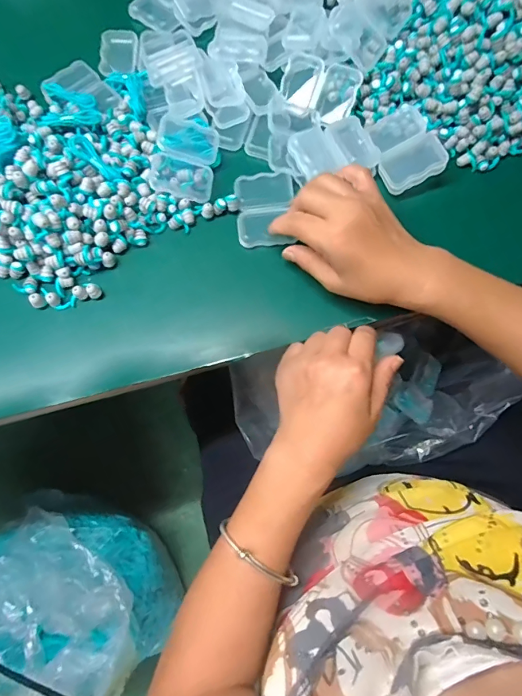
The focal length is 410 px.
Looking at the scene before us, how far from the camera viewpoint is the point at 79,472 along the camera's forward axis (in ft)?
3.61

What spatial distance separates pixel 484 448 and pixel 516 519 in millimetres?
207

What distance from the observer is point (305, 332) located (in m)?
0.36

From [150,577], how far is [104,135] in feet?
2.50

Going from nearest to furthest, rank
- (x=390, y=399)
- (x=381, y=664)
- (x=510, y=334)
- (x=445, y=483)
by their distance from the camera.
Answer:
1. (x=381, y=664)
2. (x=510, y=334)
3. (x=445, y=483)
4. (x=390, y=399)

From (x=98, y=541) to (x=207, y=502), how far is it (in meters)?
0.38

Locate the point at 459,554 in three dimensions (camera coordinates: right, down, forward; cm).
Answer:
(12.8, 13.3, 26.1)

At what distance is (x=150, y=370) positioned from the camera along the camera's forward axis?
347 millimetres

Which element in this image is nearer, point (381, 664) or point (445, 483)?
point (381, 664)

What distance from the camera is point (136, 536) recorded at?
31.83 inches

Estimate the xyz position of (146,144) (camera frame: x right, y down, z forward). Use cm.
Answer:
(-11.0, -19.6, 38.9)

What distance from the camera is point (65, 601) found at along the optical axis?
27.56 inches

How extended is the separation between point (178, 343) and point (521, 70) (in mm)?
409

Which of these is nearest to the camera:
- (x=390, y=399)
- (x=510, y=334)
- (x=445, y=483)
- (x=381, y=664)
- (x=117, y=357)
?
(x=381, y=664)

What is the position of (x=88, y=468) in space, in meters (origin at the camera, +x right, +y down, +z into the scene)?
(-0.477, 0.331, 1.117)

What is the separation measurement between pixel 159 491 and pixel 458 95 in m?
0.97

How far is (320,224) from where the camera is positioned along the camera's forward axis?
309 mm

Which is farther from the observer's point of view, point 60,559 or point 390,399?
point 60,559

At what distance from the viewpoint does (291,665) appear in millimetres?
258

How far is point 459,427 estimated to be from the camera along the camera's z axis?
0.47 metres

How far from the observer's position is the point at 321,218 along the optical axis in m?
0.31

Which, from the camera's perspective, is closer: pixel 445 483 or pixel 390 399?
pixel 445 483

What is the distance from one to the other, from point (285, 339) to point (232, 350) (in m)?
0.05
